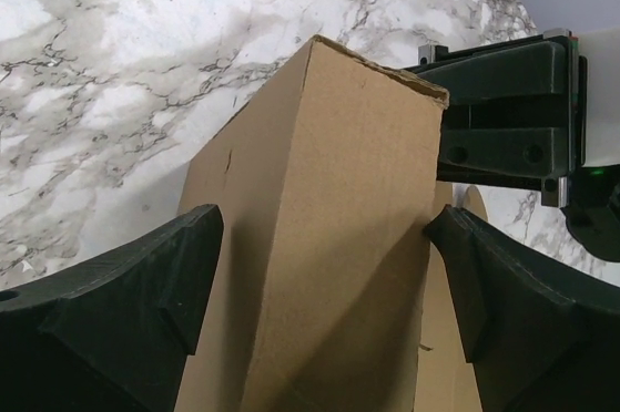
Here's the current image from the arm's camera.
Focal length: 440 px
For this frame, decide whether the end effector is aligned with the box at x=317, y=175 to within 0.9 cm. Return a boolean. false
